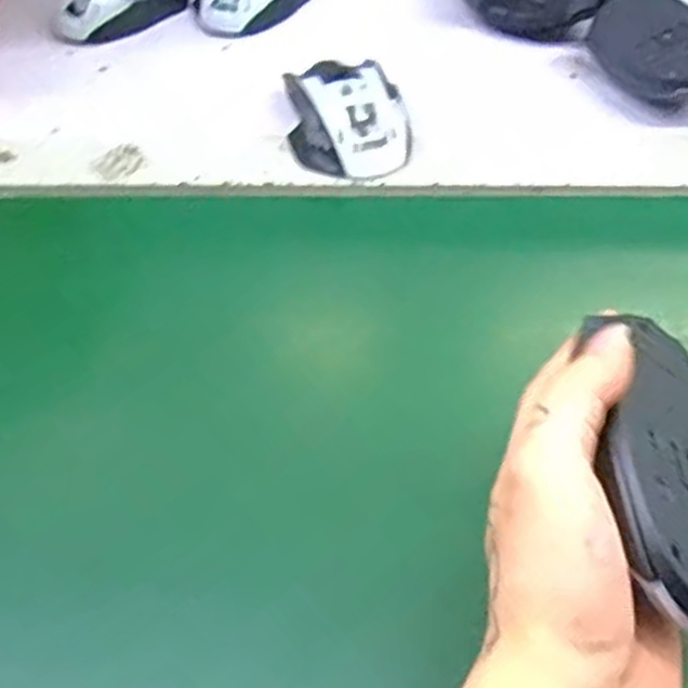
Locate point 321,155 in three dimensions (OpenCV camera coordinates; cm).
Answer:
(-1.3, -11.4, 52.1)

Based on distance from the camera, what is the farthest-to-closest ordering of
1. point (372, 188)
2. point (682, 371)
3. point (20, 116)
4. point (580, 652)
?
point (20, 116) > point (372, 188) > point (682, 371) > point (580, 652)

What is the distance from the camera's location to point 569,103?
1.896 feet

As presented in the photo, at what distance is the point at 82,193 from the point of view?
0.530m

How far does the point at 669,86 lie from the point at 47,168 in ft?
1.272

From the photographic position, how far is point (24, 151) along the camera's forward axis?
0.556 m

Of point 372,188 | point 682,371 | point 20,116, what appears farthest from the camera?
point 20,116

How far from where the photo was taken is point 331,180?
1.698 feet

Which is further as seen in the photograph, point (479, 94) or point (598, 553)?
point (479, 94)

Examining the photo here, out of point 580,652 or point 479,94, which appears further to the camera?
point 479,94

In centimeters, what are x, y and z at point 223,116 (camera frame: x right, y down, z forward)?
(-8.1, -15.2, 57.6)

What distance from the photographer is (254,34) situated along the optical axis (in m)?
0.639

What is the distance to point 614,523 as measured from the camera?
256 millimetres

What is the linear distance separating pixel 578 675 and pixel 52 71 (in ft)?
1.790

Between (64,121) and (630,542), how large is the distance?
471mm

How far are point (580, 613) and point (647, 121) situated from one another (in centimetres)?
39.5

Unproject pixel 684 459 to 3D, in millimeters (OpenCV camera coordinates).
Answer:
(113, 38, 287)

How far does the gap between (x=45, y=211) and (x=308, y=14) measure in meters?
0.259

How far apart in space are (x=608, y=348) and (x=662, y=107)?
1.096 feet

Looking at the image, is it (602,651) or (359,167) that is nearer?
(602,651)

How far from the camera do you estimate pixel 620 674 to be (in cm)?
24.4

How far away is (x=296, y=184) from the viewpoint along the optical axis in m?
0.518

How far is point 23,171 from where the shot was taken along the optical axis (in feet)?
1.769
